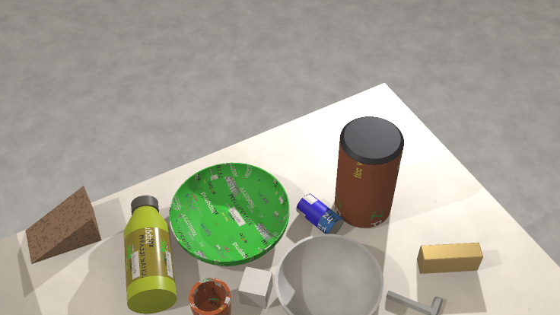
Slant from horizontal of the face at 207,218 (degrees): 0
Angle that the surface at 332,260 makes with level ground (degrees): 39
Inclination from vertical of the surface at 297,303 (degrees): 57
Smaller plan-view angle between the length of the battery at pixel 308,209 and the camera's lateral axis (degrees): 45
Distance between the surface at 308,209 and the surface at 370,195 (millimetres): 79
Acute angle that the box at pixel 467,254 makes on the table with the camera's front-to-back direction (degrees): 88
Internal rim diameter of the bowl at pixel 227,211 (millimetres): 130
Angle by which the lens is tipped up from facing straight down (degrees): 40
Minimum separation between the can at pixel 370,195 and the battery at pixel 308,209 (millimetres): 5
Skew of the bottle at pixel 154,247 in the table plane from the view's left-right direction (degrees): 78
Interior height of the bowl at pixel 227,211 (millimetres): 31
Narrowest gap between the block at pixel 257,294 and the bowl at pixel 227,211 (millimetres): 6
